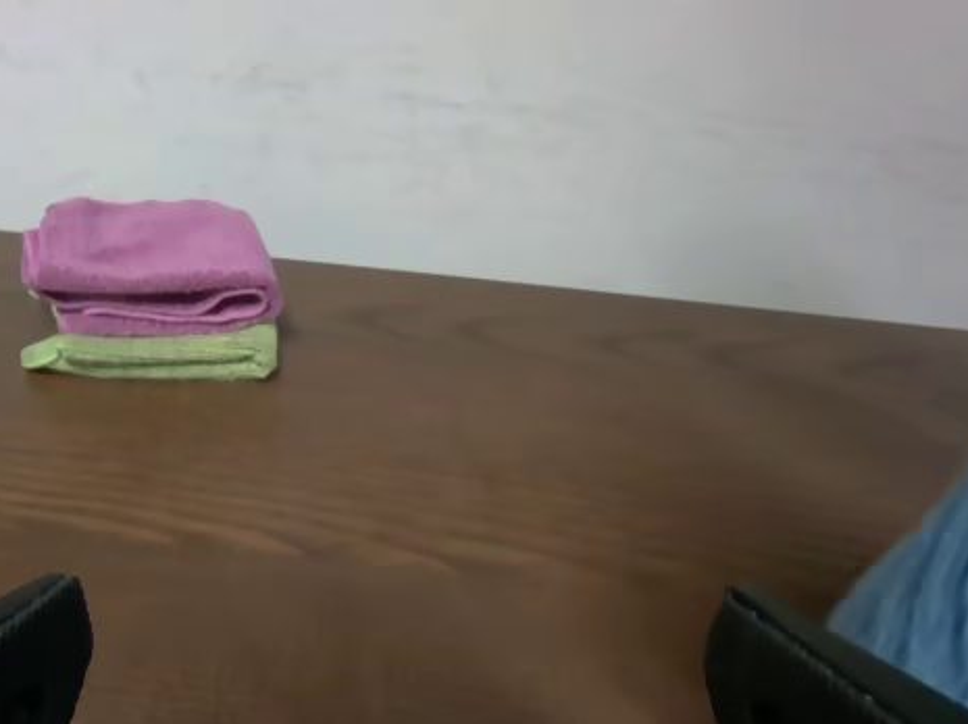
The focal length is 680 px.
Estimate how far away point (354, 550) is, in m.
0.330
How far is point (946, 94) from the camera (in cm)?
56.1
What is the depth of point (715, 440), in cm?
44.1
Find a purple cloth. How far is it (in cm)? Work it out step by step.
Pixel: (146, 269)
Edges: (21, 267), (271, 267)
Size in pixels = 271 - 21 = 250 px
Actual size ≈ 15.2 cm
Depth = focal length * actual size / size in pixels = 680 * 15.2 / 250 = 41.3 cm
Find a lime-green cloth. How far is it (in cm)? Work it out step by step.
Pixel: (230, 354)
Edges: (23, 364), (275, 351)
Size in pixels = sqrt((275 - 23)^2 + (364 - 351)^2) = 252 px
Actual size ≈ 15.6 cm
Depth = focal length * actual size / size in pixels = 680 * 15.6 / 252 = 42.1 cm
